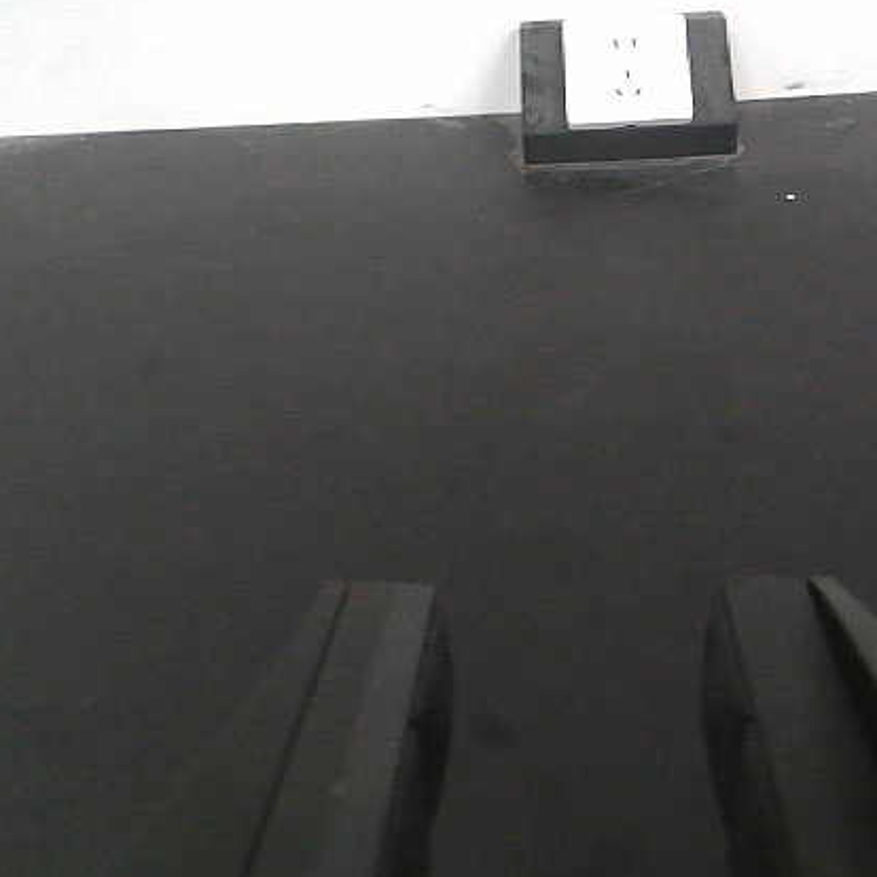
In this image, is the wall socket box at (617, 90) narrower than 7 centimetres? no
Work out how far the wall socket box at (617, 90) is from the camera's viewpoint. About 72.2 centimetres from the camera.
